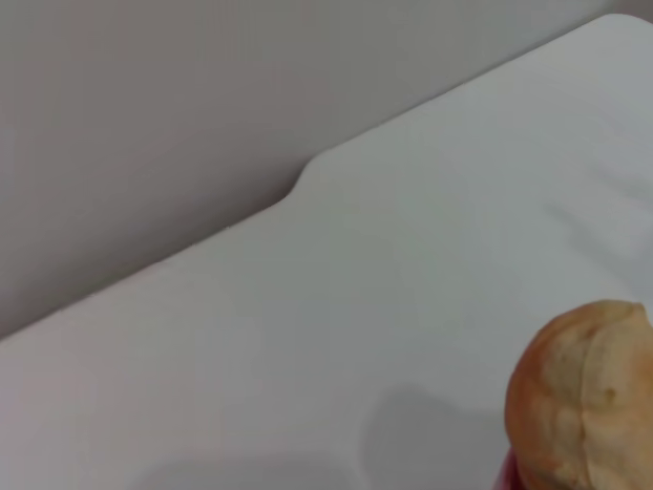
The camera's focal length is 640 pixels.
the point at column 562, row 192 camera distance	0.467 meters
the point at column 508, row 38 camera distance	0.564 meters
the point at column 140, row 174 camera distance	0.377 meters
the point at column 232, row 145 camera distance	0.415 meters
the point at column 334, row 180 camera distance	0.469 meters
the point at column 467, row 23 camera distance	0.507 meters
